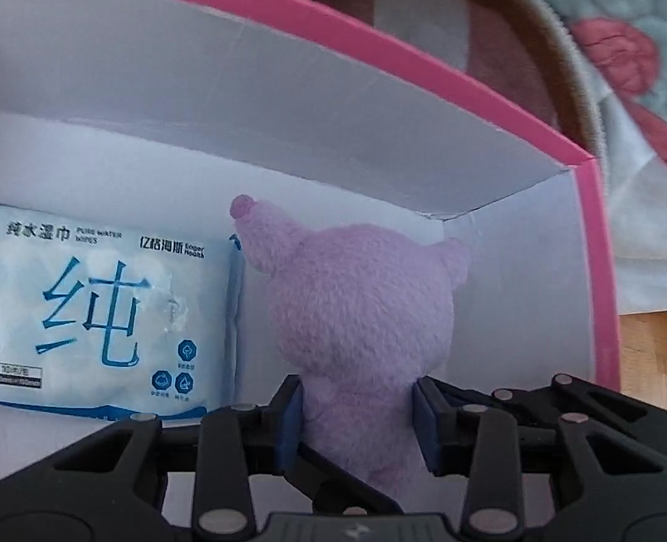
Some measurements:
Let me know the depth of the point at (x=311, y=163).
[a] 13.8cm
[b] 21.7cm
Answer:
b
What's the range from the camera to the point at (x=53, y=269)?
[a] 21.0cm
[b] 14.9cm
Answer:
b
Check: the point at (x=378, y=246) nearer than 33cm to camera?
[a] Yes
[b] No
Answer:
a
is the point at (x=622, y=13) nearer to camera compared to the point at (x=138, y=163)
[a] No
[b] Yes
Answer:
b
